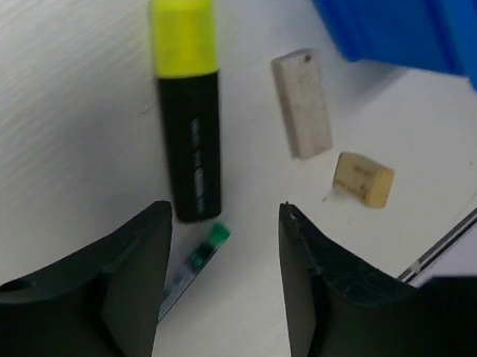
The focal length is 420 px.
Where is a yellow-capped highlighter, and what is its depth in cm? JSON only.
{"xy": [181, 19], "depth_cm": 16.5}
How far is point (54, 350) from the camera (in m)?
0.06
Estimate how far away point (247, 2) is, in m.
0.19
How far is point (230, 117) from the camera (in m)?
0.20
